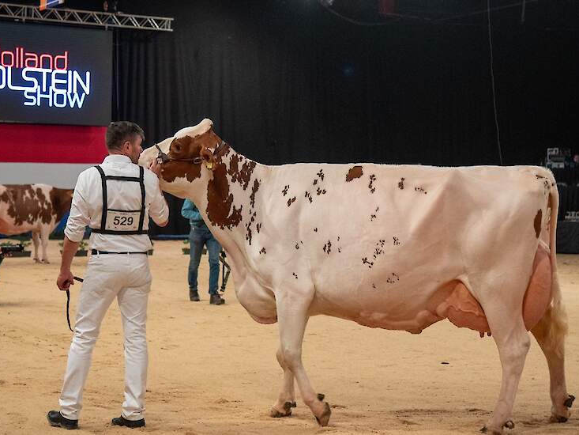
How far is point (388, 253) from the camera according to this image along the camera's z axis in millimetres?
5232

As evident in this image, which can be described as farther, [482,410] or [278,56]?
[278,56]

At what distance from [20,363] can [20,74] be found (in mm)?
15325

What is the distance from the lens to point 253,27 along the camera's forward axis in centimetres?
2501

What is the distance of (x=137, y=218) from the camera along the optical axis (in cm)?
518

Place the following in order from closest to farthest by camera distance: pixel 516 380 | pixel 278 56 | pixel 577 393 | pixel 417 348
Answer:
1. pixel 516 380
2. pixel 577 393
3. pixel 417 348
4. pixel 278 56

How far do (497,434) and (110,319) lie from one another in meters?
5.66

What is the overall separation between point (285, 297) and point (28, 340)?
12.6 ft

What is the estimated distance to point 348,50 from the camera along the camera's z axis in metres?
26.3

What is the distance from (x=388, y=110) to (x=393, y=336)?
18949 mm

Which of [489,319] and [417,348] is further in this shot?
[417,348]

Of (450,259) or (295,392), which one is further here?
(295,392)

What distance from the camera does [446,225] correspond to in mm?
5166

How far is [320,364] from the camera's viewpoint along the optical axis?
24.1ft

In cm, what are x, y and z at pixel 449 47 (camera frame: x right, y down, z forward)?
(496, -530, 2742)

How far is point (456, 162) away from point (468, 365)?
21.1 m

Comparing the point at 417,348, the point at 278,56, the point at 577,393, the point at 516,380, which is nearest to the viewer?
the point at 516,380

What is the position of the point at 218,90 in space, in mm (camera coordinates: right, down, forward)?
(-2005, -3576, 24691)

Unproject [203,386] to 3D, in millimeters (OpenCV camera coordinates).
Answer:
(-632, 1238, 6423)

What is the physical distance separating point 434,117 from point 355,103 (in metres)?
2.74

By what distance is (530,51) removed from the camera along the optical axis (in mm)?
27813

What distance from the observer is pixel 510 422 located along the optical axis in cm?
509

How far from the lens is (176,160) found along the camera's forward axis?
564cm
